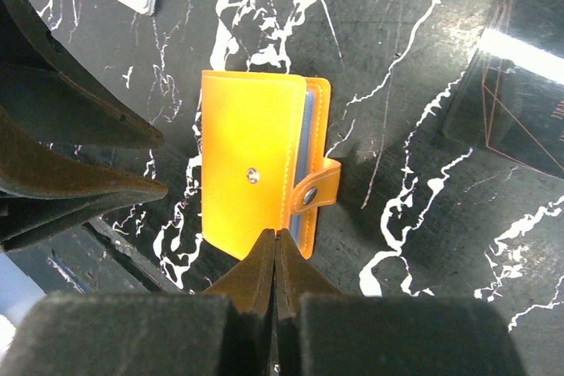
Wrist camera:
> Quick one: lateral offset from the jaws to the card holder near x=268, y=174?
0.3 cm to the left.
